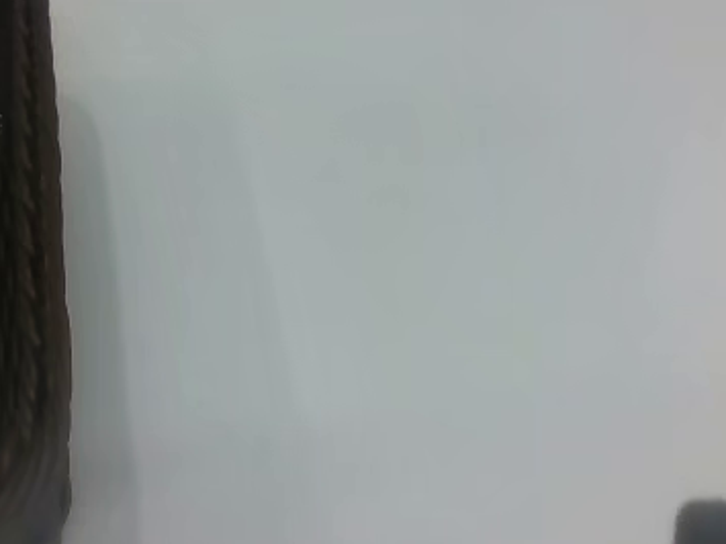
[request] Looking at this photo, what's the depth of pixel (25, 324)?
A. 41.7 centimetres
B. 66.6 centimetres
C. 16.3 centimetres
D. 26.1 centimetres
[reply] A. 41.7 centimetres
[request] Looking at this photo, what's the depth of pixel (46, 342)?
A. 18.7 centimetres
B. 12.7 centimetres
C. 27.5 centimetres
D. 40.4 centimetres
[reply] D. 40.4 centimetres
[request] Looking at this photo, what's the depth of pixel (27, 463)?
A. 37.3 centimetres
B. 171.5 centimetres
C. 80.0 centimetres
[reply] A. 37.3 centimetres
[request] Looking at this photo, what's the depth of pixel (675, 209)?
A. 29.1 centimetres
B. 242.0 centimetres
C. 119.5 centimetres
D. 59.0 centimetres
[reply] D. 59.0 centimetres
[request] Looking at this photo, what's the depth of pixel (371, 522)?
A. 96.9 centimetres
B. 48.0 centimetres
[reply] B. 48.0 centimetres
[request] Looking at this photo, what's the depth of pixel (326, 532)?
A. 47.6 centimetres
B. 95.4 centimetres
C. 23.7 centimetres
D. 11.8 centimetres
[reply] A. 47.6 centimetres
